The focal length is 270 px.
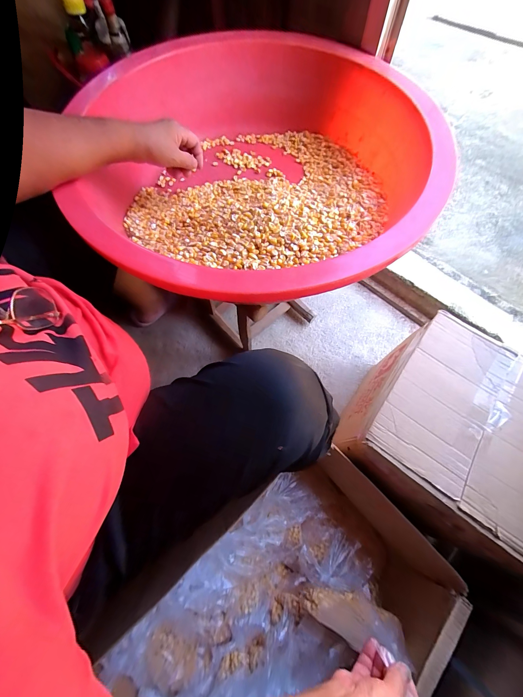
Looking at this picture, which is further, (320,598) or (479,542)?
(320,598)

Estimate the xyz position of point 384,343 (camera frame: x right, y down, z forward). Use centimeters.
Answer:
(37.8, -1.6, 82.8)

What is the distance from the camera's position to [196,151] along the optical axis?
458 mm

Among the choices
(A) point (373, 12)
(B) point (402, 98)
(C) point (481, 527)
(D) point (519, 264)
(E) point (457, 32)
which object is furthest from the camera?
(E) point (457, 32)

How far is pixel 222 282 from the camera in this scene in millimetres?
316

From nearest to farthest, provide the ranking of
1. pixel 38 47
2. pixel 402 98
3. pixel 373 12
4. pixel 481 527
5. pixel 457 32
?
pixel 481 527, pixel 402 98, pixel 373 12, pixel 38 47, pixel 457 32

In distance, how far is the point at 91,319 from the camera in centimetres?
32.1

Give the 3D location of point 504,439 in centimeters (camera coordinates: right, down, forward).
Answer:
(38.8, 14.5, 43.2)

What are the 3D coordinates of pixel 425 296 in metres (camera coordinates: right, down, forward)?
(0.488, -0.156, 0.805)

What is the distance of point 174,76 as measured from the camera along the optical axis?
49.0cm

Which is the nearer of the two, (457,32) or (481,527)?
(481,527)

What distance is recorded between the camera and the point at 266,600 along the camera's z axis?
541 millimetres

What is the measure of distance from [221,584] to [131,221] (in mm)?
689

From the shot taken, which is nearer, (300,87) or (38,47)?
(300,87)

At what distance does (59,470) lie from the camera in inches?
6.66

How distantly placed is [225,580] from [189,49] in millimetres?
950

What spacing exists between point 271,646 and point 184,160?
860 mm

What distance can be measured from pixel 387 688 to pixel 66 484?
0.40 metres

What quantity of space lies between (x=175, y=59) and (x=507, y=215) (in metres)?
1.20

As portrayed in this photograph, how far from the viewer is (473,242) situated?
96.4 centimetres

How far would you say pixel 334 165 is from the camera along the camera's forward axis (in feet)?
1.86

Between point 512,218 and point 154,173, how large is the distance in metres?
1.25

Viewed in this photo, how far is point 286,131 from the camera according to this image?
597mm
